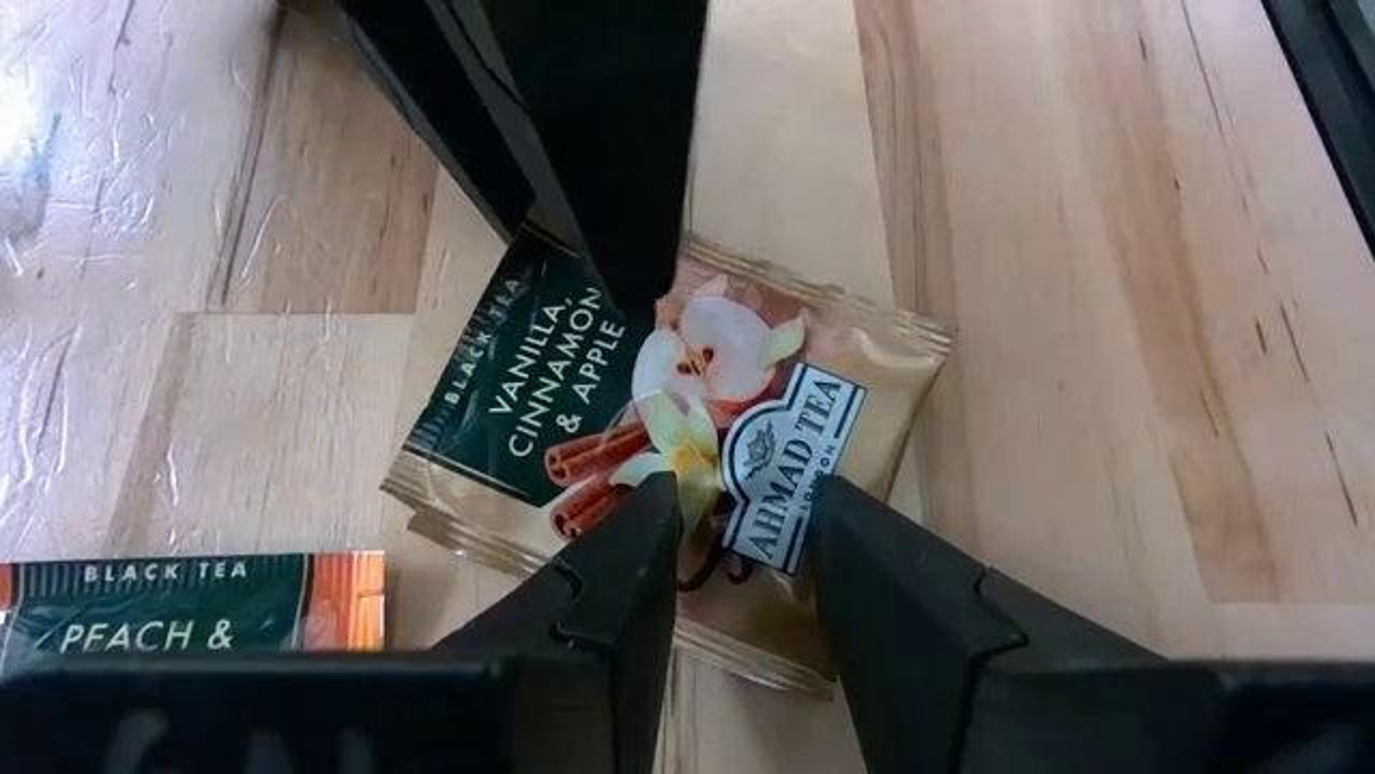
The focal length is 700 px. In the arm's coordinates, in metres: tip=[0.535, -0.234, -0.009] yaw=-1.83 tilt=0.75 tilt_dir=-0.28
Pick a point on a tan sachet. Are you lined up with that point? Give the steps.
Tan sachet: at (753, 390)
Spot straight below the gripper: (756, 514)
Offset right in the image ≈ 0.000 m
Offset up in the image ≈ 0.017 m
Image right, in the arm's axes = (cos(yaw), sin(yaw)) = (cos(-1.83), sin(-1.83)) = (-0.256, -0.967)
Image up, in the arm's axes = (-sin(yaw), cos(yaw)) = (0.967, -0.256)
Move = offset right · image right + offset up · image up = 0.000 · (-0.256, -0.967) + 0.017 · (0.967, -0.256) = (0.016, -0.004) m
New position = tip + move = (0.535, -0.234) + (0.016, -0.004) = (0.551, -0.238) m
Length of the move = √(0.016² + (-0.004)²) = 0.016 m
Lined up (within 0.02 m)? 0.016 < 0.02, so yes
